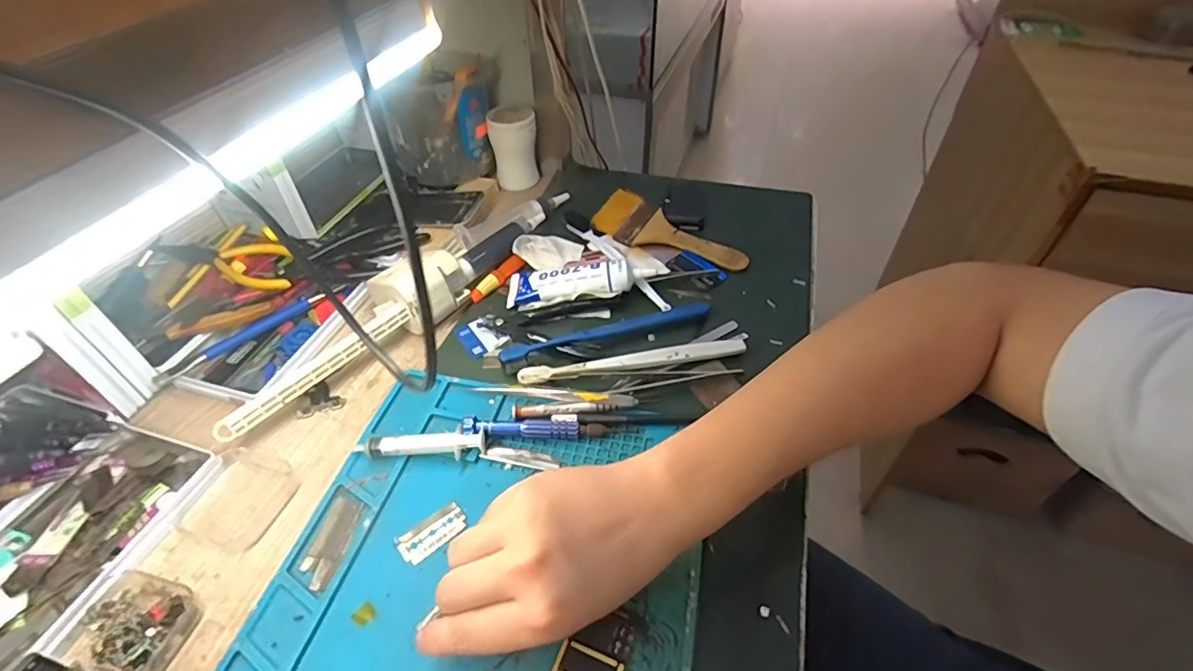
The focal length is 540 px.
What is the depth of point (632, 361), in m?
0.431
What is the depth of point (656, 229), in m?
0.541
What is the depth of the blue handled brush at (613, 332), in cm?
46.3
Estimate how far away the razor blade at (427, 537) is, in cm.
34.3
